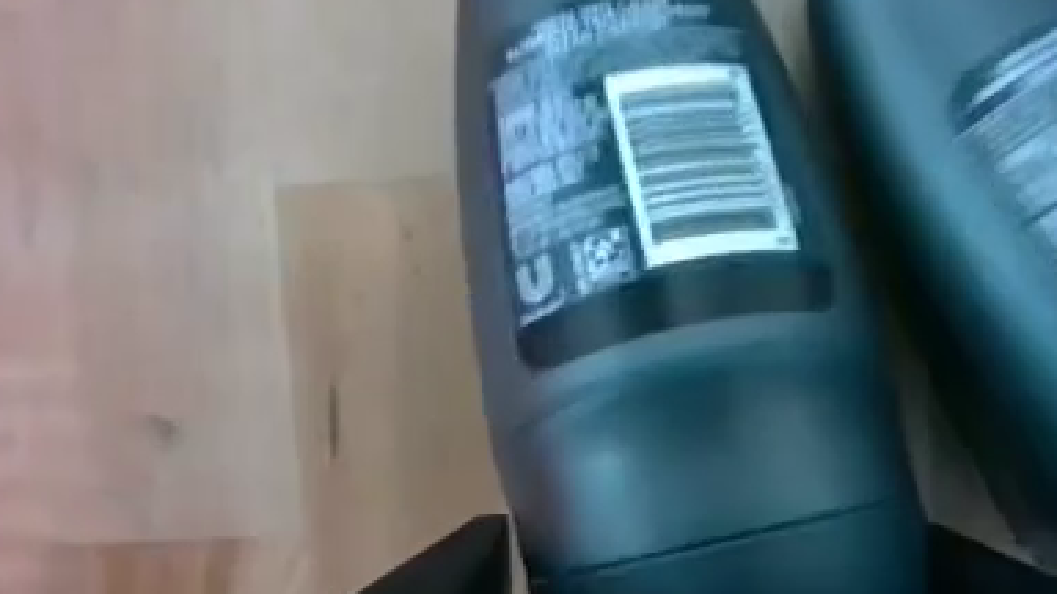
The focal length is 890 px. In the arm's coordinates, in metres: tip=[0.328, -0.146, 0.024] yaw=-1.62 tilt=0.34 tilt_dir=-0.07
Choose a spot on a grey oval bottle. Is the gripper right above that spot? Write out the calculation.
Grey oval bottle: at (686, 422)
Going straight down, the gripper lands at: (709, 557)
Offset right in the image: about -0.005 m
Offset up in the image: about 0.017 m
Image right, in the arm's axes = (cos(yaw), sin(yaw)) = (cos(-1.62), sin(-1.62)) = (-0.049, -0.999)
Image up, in the arm's axes = (-sin(yaw), cos(yaw)) = (0.999, -0.049)
Move = offset right * image right + offset up * image up = -0.005 * (-0.049, -0.999) + 0.017 * (0.999, -0.049) = (0.017, 0.004) m
Target = tip + move = (0.328, -0.146) + (0.017, 0.004) = (0.345, -0.142) m
Distance to move = sqrt(0.017^2 + 0.004^2) = 0.017 m
Lined up (within 0.02 m)? 0.017 < 0.02, so yes
